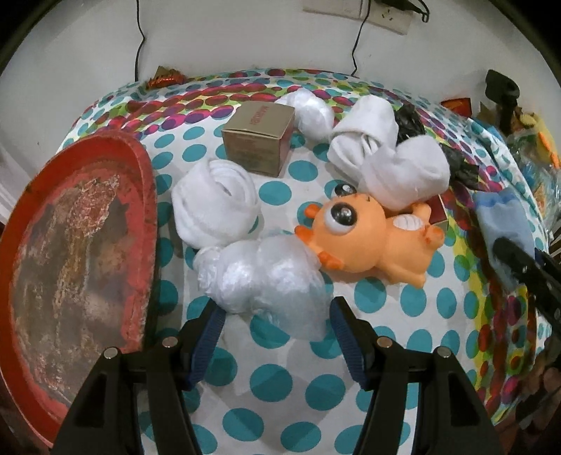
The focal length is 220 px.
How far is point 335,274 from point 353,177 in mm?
76

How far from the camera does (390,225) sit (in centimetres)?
10.5

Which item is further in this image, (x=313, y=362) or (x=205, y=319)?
(x=313, y=362)

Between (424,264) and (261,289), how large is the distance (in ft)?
0.280

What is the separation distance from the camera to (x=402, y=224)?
0.103 metres

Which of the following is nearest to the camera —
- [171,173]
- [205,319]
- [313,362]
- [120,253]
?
[205,319]

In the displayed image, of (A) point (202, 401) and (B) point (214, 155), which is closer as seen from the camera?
(A) point (202, 401)

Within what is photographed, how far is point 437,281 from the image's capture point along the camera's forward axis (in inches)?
5.12

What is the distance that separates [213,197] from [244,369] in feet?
0.319

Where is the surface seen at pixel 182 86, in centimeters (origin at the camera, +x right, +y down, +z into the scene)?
(-14.7, -24.3, 24.9)

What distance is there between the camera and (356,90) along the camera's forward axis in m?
0.247

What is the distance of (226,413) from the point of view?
94 millimetres

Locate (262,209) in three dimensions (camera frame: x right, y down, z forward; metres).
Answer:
(-0.011, -0.023, 0.153)

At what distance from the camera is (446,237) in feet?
0.479

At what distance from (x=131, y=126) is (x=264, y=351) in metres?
0.300

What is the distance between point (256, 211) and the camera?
4.77 inches

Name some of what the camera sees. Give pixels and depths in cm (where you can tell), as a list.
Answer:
- crumpled clear plastic bag (267, 277)
- desk (267, 378): 10.6 cm
- orange rubber toy (372, 238): 9.9 cm
- rolled white sock (217, 203): 10.6 cm
- small brown box (259, 137): 13.0 cm
- red tray (81, 224)

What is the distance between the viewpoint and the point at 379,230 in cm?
10.0
